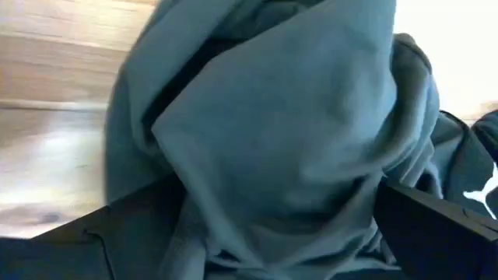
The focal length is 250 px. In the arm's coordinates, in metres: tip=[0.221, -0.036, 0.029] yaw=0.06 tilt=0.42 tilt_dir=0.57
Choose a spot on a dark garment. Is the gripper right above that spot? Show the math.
Dark garment: pixel (288, 148)
Going straight down, the gripper lands at: (273, 186)
Error right in the image ≈ -0.004 m
Error up in the image ≈ 0.020 m
Image right, in the arm's axes = (cos(yaw), sin(yaw)) = (cos(0.06), sin(0.06)) = (0.998, 0.060)
Image up, in the arm's axes = (-sin(yaw), cos(yaw)) = (-0.060, 0.998)
Move = error right × image right + error up × image up = -0.004 × (0.998, 0.060) + 0.020 × (-0.060, 0.998) = (-0.005, 0.020) m
Target = tip + move = (0.221, -0.036) + (-0.005, 0.020) = (0.216, -0.016) m
Length of the move = √((-0.005)² + 0.020²) = 0.021 m
Lined up (within 0.02 m)? 0.021 ≥ 0.02, so no
